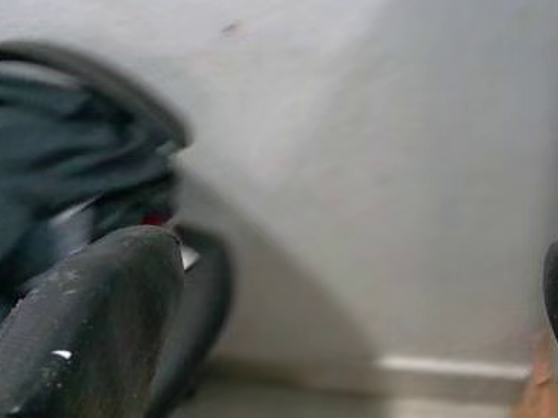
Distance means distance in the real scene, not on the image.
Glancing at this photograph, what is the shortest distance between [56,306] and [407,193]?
73.4 centimetres

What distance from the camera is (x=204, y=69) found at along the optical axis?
28.50 inches

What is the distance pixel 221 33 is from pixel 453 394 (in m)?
0.664

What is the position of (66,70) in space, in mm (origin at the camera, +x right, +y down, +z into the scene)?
(-230, -150, 651)

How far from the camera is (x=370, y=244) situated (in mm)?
824

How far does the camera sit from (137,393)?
0.084 metres

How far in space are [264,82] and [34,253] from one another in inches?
13.23

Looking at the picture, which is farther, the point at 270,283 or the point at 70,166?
the point at 270,283

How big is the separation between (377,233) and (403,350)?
222 mm

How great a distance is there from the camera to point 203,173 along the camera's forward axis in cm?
81.9

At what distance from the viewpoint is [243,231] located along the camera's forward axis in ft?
2.812

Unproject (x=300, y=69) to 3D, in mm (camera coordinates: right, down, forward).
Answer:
(25, -166, 696)

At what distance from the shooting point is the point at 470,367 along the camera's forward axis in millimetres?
897

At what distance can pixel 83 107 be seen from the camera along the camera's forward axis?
2.035ft

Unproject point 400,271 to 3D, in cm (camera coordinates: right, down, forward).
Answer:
(17.6, 9.2, 83.4)

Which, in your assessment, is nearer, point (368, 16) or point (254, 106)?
point (368, 16)

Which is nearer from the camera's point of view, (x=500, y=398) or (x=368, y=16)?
(x=368, y=16)

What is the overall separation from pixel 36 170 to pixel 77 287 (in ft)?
1.666

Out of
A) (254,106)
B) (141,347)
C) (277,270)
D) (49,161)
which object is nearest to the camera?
(141,347)

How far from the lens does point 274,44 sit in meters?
0.685

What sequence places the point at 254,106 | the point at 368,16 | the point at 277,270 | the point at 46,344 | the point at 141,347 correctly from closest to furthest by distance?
the point at 46,344, the point at 141,347, the point at 368,16, the point at 254,106, the point at 277,270

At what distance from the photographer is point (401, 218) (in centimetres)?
79.6
